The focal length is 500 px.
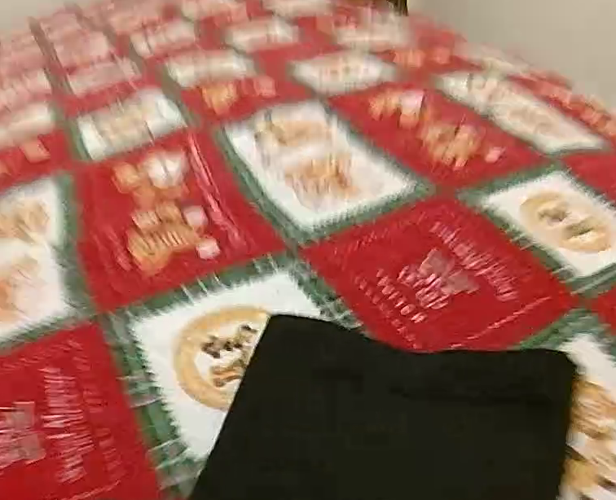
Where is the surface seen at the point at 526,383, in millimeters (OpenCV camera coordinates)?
(84, 45, 172)

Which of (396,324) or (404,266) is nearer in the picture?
(396,324)

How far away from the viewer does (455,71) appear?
0.43 metres

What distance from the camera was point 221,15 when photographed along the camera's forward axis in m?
0.61

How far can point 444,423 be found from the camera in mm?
158

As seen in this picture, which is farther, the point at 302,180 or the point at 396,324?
the point at 302,180

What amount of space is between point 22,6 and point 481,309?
211.1 centimetres

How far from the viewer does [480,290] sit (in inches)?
8.45

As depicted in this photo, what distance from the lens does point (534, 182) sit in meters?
0.28

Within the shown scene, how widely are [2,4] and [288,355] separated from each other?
2094mm

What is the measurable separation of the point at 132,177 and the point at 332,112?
0.489 feet

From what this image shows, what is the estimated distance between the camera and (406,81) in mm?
407

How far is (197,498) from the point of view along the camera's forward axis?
0.455ft

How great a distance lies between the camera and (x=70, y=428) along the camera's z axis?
6.22 inches

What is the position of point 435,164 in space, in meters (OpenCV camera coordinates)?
(0.077, -0.054, 0.296)

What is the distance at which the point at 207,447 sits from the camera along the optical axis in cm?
15.4

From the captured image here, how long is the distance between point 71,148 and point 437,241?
0.840 ft

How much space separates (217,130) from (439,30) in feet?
1.24

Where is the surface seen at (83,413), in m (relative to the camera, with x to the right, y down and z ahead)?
(-0.083, 0.058, 0.164)

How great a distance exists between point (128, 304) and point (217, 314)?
0.04m

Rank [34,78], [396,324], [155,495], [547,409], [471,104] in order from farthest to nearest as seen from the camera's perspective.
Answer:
[34,78]
[471,104]
[396,324]
[547,409]
[155,495]

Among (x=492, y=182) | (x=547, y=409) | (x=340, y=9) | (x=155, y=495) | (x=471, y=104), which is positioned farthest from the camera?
(x=340, y=9)

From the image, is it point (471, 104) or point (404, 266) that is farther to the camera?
point (471, 104)
